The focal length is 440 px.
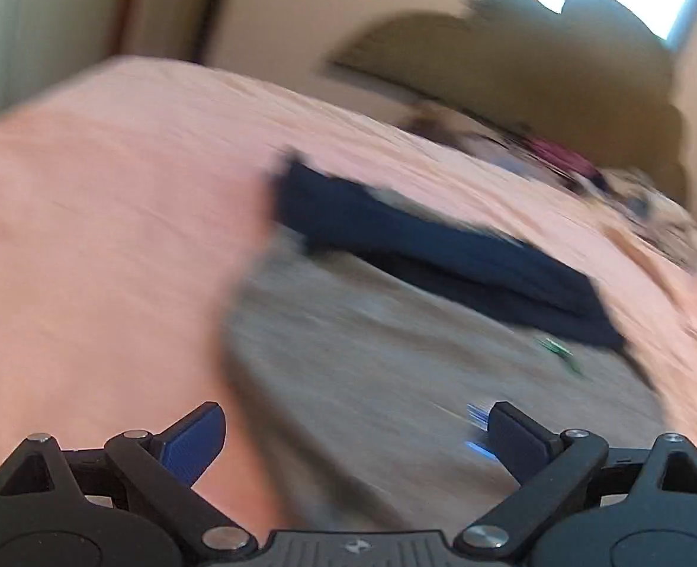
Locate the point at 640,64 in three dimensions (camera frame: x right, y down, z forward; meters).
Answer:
(1.276, -0.988, 1.481)

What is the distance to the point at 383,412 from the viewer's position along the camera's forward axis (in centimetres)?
24.3

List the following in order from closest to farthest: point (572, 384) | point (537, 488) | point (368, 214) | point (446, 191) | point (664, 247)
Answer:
point (537, 488), point (572, 384), point (368, 214), point (446, 191), point (664, 247)

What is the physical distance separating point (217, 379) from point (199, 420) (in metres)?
0.117

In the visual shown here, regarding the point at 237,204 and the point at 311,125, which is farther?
the point at 311,125

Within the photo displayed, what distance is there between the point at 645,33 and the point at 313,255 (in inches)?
79.01

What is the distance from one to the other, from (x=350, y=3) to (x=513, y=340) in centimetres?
137.4

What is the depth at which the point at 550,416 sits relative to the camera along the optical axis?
0.953 ft

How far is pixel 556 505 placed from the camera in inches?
2.56

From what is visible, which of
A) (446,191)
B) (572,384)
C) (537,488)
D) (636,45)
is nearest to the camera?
(537,488)

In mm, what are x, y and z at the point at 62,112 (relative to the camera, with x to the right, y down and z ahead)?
(-291, -179, 362)

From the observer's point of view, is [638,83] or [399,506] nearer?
[399,506]

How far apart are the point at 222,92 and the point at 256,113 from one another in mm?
82

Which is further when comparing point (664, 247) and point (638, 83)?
point (638, 83)

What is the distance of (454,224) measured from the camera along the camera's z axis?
474 millimetres

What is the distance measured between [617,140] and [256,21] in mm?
1605

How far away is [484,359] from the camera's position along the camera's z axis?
0.317 m

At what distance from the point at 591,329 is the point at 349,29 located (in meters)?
1.331

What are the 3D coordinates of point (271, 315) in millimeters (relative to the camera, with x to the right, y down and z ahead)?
(-47, 19, 269)

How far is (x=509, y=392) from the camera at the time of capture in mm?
297

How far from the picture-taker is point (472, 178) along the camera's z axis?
25.94 inches

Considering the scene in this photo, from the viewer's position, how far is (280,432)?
0.700 feet

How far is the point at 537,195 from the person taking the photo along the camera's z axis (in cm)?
78.3
